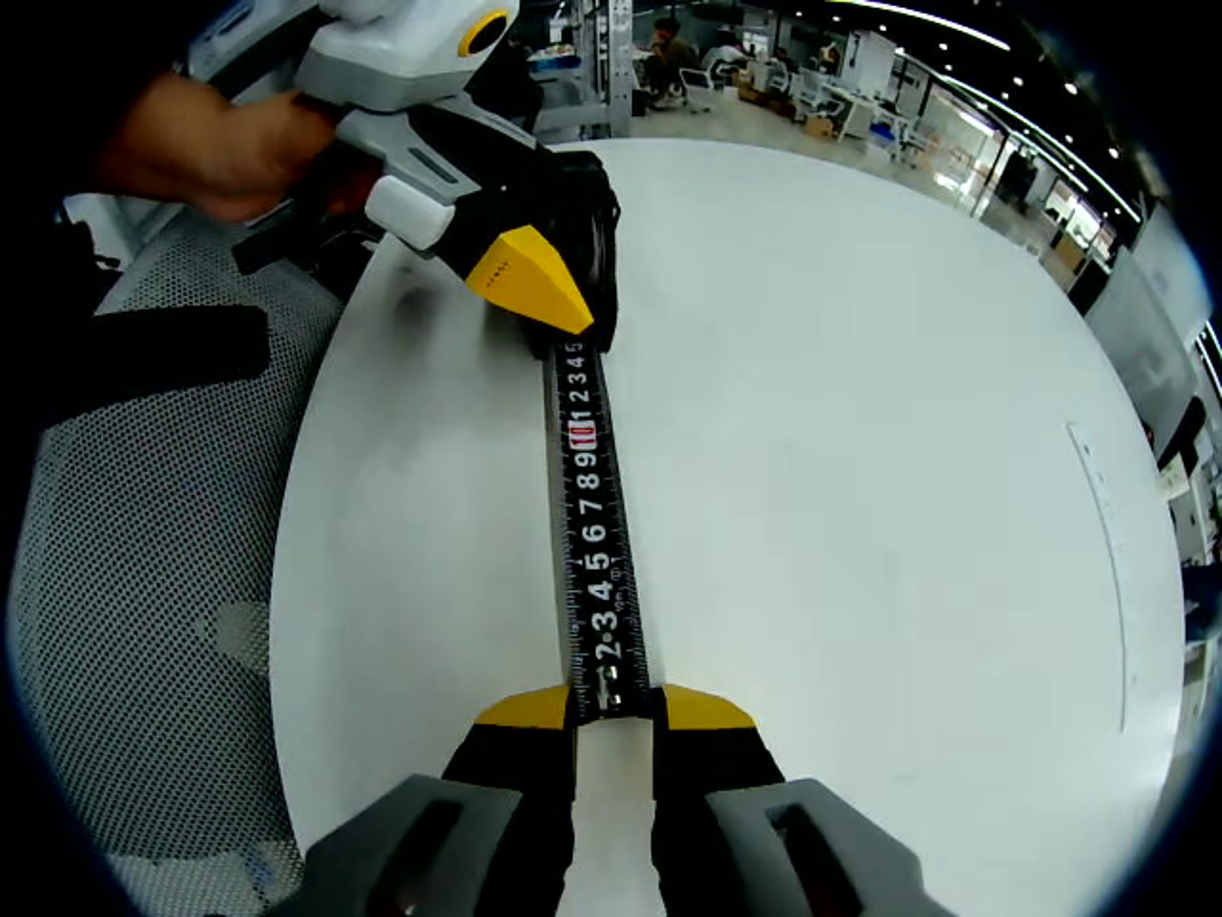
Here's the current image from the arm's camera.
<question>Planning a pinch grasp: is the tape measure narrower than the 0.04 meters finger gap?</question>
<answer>yes</answer>
